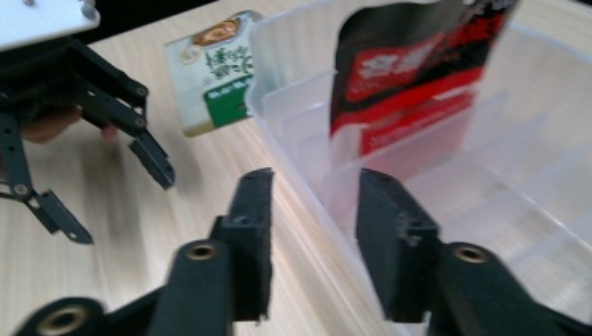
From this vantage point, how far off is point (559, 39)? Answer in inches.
13.6 inches

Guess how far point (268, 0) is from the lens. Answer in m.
0.467 meters

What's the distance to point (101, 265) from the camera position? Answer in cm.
22.8 centimeters

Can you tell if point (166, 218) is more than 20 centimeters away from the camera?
Yes

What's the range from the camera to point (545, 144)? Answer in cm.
20.6 centimeters

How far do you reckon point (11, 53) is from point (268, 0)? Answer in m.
0.352 meters

